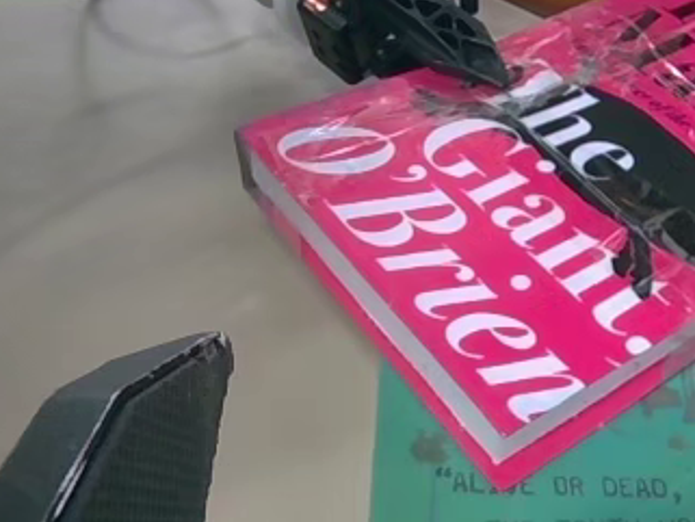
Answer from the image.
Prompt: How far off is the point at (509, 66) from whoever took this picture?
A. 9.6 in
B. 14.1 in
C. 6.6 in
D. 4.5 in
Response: B

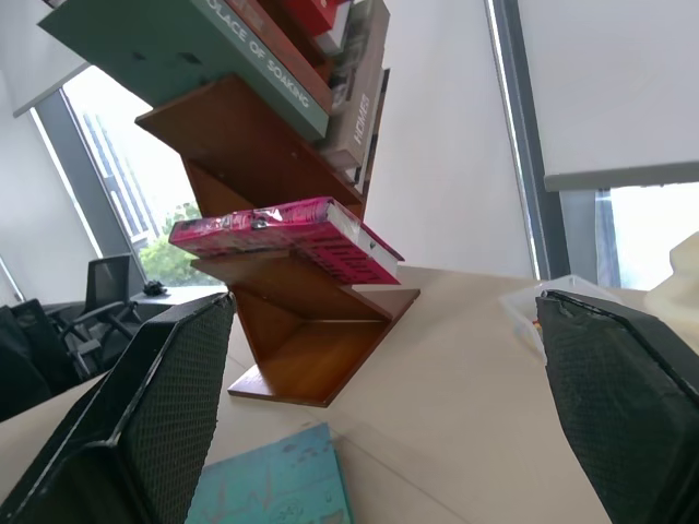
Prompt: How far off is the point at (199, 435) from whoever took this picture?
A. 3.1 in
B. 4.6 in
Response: A

